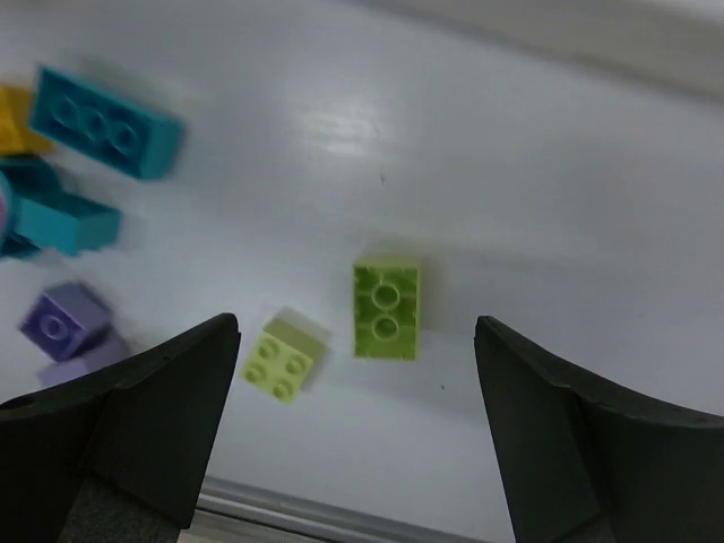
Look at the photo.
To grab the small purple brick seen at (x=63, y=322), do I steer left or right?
Left.
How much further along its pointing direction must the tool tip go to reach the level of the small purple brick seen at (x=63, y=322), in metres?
0.048 m.
